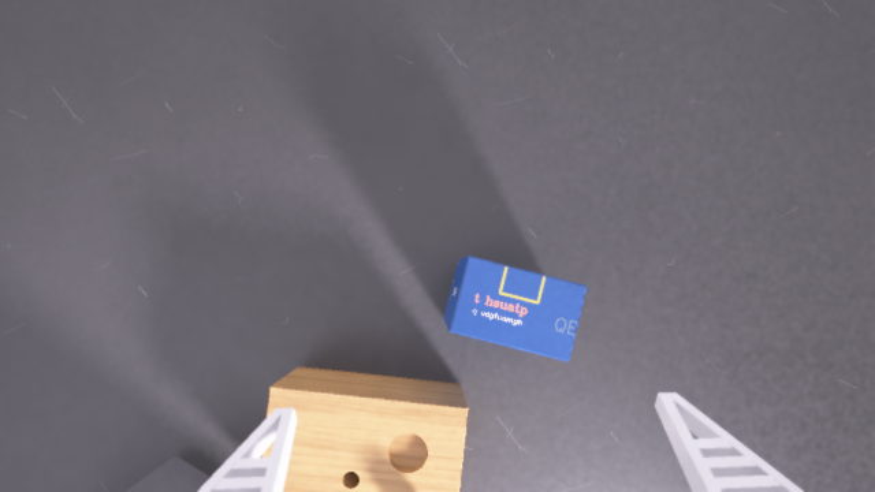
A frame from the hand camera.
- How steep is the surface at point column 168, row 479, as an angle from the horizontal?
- about 90°
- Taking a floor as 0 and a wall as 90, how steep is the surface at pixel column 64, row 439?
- about 0°
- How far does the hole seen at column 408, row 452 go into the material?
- about 6 mm
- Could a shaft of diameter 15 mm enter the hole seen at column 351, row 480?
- no
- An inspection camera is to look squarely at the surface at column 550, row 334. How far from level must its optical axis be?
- about 90°
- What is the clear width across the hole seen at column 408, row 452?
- about 18 mm
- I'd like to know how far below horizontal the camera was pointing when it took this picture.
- about 87°
